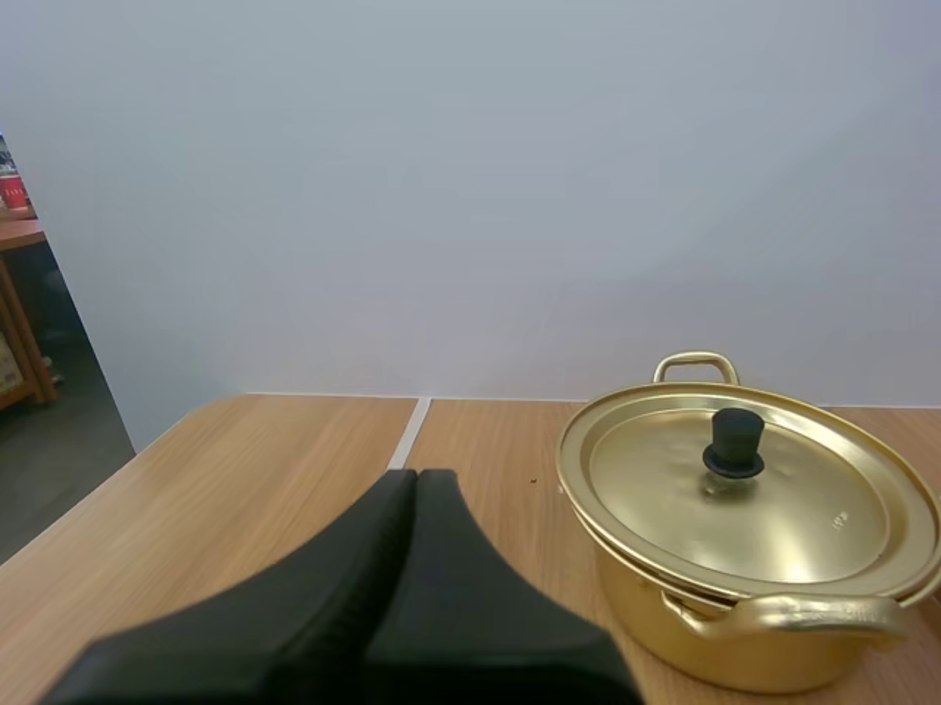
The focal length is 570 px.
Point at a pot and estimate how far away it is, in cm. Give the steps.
Location: (766, 536)
Edge pixels: (561, 436), (904, 621)
Apparent span = √((904 - 561)² + (621 - 436)²) = 390 px
True span ≈ 16.2 cm
Distance from the camera = focal length · true span / apparent span = 570 · 16.2 / 390 = 23.7 cm
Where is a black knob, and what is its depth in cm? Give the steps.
Location: (732, 456)
Edge pixels: (733, 409), (733, 478)
Apparent span = 478 - 409 = 69 px
True span ≈ 3.2 cm
Distance from the camera = focal length · true span / apparent span = 570 · 3.2 / 69 = 26.4 cm
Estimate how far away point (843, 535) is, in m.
0.237
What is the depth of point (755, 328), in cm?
45.4
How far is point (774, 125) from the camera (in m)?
0.391
